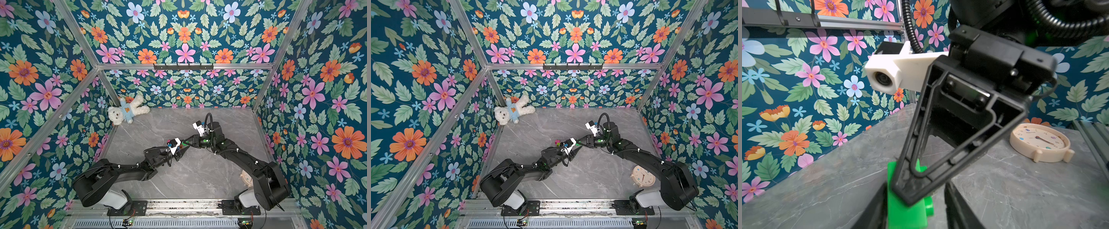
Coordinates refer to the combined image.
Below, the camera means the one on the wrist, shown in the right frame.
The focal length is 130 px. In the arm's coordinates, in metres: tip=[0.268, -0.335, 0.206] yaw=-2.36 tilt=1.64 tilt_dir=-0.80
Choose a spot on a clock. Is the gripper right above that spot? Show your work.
Clock: pixel (1040, 141)
Spot straight below the gripper: (919, 187)
Gap right in the image ~ 0.326 m
Gap up in the image ~ 0.236 m
Image right, in the arm's axes = (cos(yaw), sin(yaw)) = (cos(-2.36), sin(-2.36)) = (-0.710, -0.704)
Image up, in the arm's axes = (-sin(yaw), cos(yaw)) = (0.704, -0.710)
Move = gap right * image right + gap up * image up = 0.326 * (-0.710, -0.704) + 0.236 * (0.704, -0.710) = (-0.065, -0.397) m
New position = tip + move = (0.268, -0.335) + (-0.065, -0.397) = (0.203, -0.732) m
Distance to move = sqrt((-0.065)**2 + (-0.397)**2) = 0.402 m
Lined up (within 0.02 m)? 0.402 >= 0.02, so no
